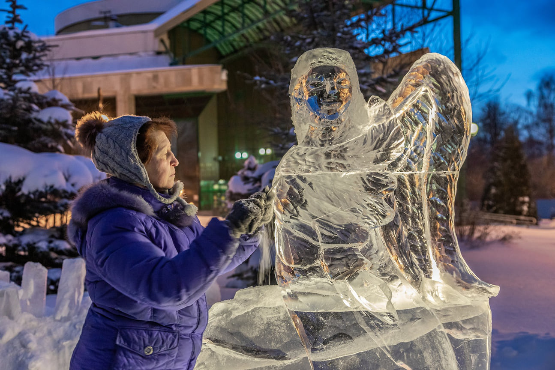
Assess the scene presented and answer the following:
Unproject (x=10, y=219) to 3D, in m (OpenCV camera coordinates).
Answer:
(-3.36, 0.44, 5.54)

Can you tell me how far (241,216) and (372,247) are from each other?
0.64m

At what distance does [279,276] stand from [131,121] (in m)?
0.78

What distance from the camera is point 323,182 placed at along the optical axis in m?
1.64

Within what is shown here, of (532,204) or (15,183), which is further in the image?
(532,204)

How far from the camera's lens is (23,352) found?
2.86 metres

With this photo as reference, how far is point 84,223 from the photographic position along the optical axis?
1380mm

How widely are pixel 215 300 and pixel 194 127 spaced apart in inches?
410

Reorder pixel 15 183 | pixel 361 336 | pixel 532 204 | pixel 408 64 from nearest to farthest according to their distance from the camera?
pixel 361 336 < pixel 15 183 < pixel 408 64 < pixel 532 204

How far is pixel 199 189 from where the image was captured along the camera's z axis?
48.1 feet

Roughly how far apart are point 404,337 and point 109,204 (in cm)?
114

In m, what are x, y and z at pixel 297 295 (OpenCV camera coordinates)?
(0.07, 0.41, 1.64)

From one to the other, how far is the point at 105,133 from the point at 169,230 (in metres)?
0.39

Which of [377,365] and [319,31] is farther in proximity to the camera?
[319,31]

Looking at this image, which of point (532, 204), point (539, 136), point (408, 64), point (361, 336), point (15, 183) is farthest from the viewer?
point (539, 136)

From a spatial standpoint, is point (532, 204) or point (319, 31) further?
point (532, 204)

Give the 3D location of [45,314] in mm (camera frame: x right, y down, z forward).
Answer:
(-2056, 1144, 3896)

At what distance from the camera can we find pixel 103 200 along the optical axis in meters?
1.36

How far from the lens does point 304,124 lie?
67.8 inches

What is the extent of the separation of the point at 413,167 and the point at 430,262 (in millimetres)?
421

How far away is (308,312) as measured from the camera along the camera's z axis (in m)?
1.61

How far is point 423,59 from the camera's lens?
1960 mm

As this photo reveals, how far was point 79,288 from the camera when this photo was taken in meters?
3.89
